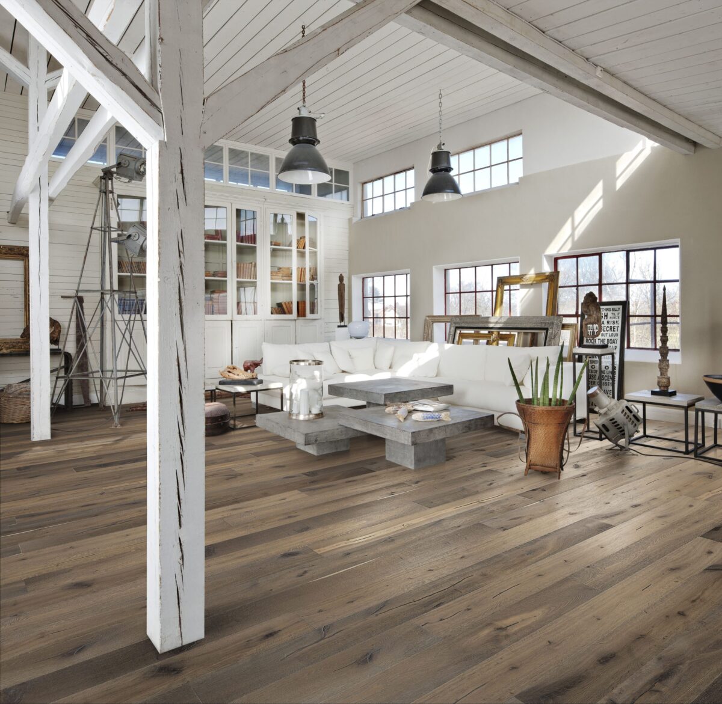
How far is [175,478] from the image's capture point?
165 centimetres

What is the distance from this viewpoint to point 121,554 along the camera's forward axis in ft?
7.65

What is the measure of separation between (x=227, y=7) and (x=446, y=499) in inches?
169

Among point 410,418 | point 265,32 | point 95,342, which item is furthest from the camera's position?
point 95,342

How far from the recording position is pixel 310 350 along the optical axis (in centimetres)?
610

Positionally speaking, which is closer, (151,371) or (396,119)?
(151,371)

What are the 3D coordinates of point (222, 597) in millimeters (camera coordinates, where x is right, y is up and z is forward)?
(-521, -922, 1973)

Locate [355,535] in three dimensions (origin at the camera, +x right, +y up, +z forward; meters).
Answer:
(-0.03, -0.88, 2.53)

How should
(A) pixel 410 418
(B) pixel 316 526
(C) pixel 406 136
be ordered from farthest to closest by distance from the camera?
1. (C) pixel 406 136
2. (A) pixel 410 418
3. (B) pixel 316 526

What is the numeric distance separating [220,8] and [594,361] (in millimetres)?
4828

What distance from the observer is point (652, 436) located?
14.8ft

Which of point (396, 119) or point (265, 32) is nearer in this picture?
point (265, 32)

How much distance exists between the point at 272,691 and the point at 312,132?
3999mm

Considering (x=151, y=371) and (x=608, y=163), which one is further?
(x=608, y=163)

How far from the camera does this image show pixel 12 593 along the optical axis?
2.00 meters

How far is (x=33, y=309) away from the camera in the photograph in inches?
177

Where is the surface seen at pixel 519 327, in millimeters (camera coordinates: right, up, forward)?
(1776, 270, 5883)

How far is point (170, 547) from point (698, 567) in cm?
208

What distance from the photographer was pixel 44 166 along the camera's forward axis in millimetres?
4211

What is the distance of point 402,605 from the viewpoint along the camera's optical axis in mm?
1914

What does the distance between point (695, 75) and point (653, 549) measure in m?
3.04

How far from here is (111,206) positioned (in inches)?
255

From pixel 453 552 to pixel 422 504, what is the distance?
2.00 feet
